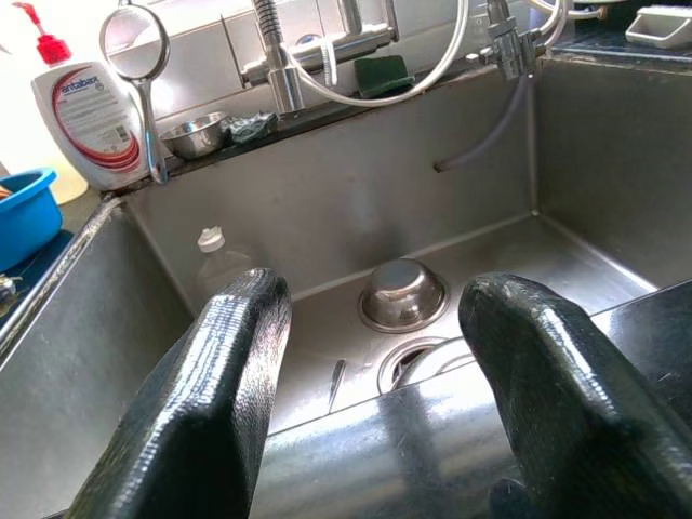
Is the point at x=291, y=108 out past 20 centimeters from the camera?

Yep

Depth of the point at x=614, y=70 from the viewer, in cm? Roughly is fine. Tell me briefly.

From the lens, the point at x=614, y=70 is about 42 centimeters away.

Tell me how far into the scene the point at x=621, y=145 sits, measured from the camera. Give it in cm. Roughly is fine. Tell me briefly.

From where the picture was taken, the point at x=621, y=145 is about 44 centimeters away.

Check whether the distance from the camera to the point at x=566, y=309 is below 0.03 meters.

Nope

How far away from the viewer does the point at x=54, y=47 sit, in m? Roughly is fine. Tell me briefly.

The range from the camera to the point at x=54, y=47 is 0.44 meters.

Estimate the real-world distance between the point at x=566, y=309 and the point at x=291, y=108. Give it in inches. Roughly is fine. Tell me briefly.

Going straight from the point at x=566, y=309 to the point at x=291, y=108 covers 12 inches.

